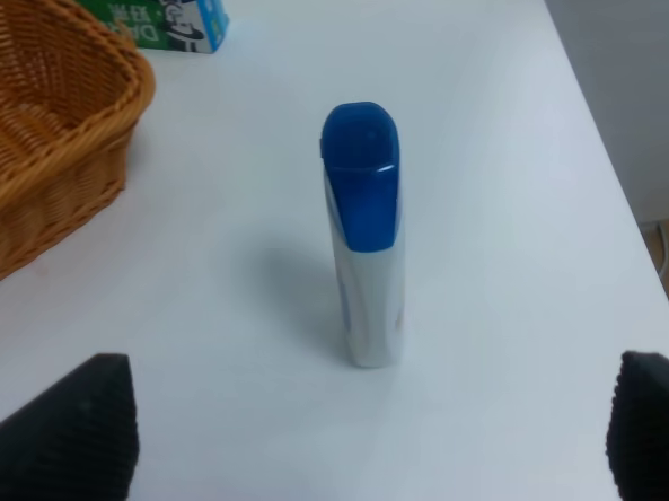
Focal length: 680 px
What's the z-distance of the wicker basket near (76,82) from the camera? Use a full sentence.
The estimated depth of the wicker basket near (76,82) from the camera is 18.0 inches.
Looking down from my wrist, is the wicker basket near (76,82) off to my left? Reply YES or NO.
YES
